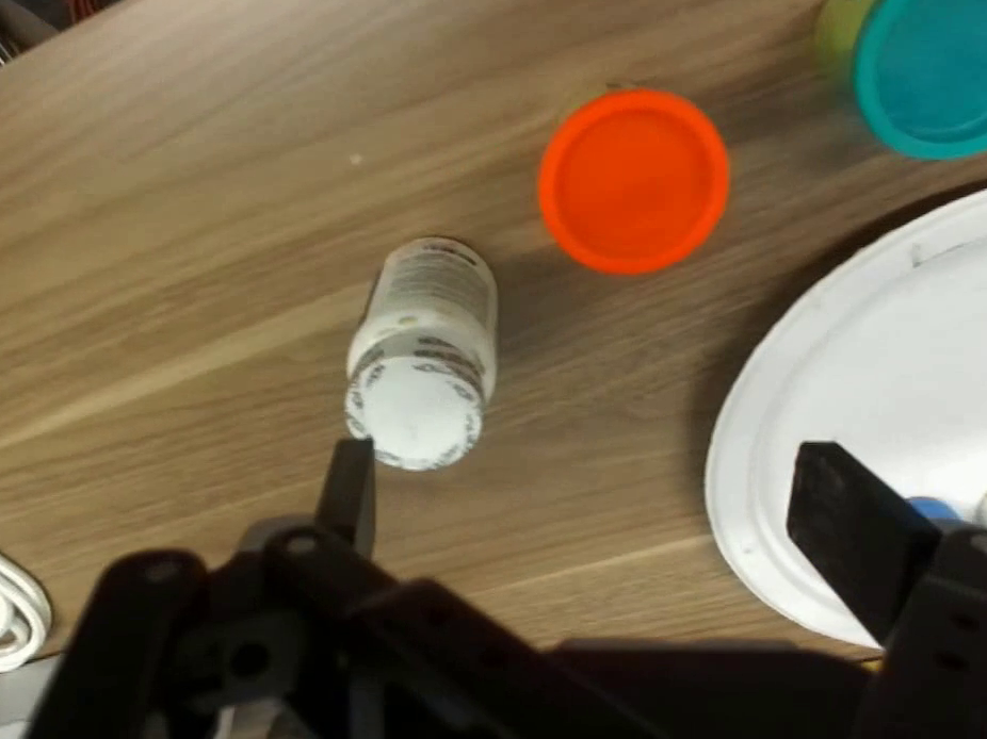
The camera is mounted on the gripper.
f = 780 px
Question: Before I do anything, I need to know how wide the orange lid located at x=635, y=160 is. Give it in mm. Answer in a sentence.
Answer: Measured across, the orange lid located at x=635, y=160 comes to 50 mm.

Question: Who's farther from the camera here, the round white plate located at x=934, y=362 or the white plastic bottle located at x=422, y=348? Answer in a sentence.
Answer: Seen from the camera, of the round white plate located at x=934, y=362 and the white plastic bottle located at x=422, y=348 the further one is the round white plate.

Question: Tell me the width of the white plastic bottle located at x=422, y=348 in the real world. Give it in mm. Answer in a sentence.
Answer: Measured across, the white plastic bottle located at x=422, y=348 comes to 44 mm.

